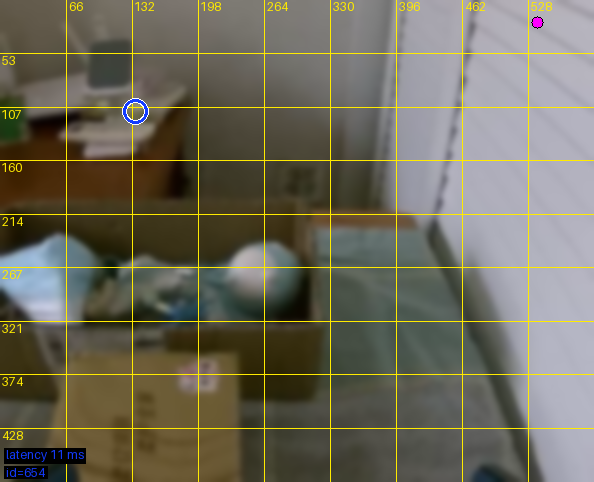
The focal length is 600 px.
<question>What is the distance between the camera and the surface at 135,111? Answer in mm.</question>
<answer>I'd estimate 855 mm.</answer>
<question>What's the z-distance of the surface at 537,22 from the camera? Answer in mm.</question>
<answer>Roughly 366 mm from the viewpoint.</answer>
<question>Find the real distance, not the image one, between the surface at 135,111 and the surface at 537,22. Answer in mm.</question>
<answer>Estimated: 629 mm.</answer>
